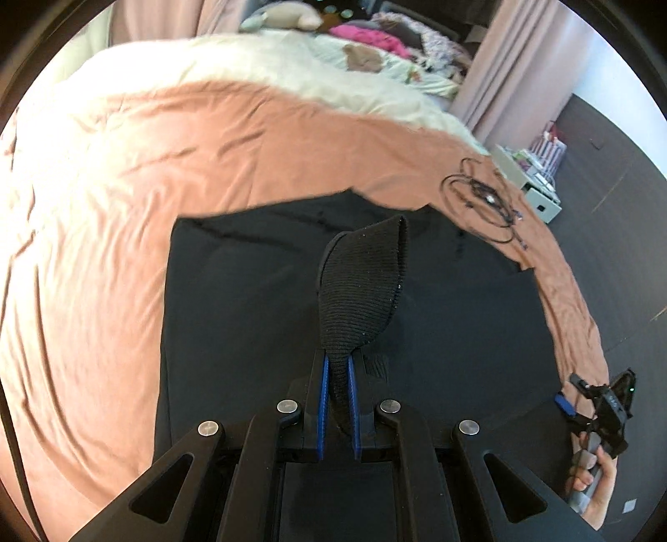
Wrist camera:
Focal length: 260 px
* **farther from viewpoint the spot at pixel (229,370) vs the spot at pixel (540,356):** the spot at pixel (540,356)
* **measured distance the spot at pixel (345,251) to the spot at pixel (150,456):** 23 cm
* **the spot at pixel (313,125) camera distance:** 45 cm
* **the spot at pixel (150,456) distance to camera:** 14 cm
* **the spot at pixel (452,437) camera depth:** 6 cm
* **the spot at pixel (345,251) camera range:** 14 cm
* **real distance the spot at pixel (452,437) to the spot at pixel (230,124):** 55 cm
